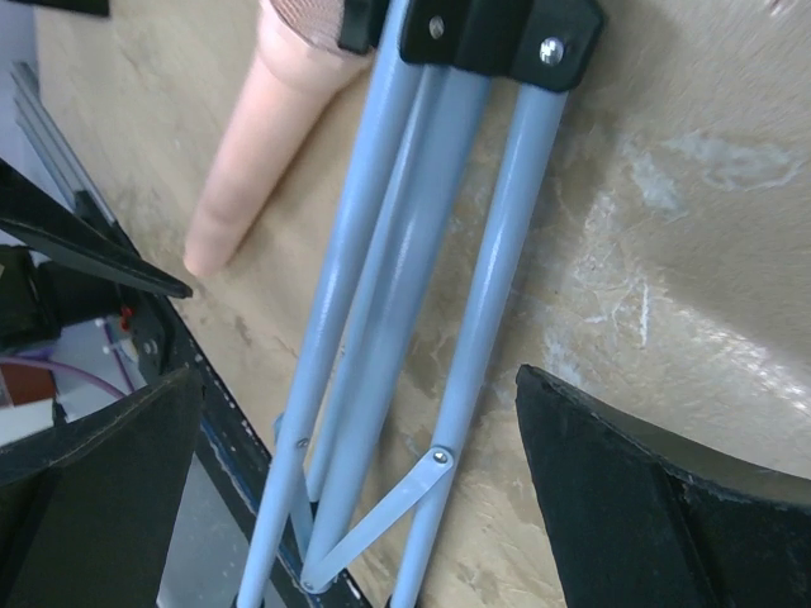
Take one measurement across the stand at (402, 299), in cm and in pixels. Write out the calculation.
Actual size ≈ 6.7 cm
Endpoints: (322, 273), (496, 330)
Apparent size = √((496 − 322)² + (330 − 273)²) = 183 px
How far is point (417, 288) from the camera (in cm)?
20.9
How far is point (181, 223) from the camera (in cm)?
40.9
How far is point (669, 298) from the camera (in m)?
0.168
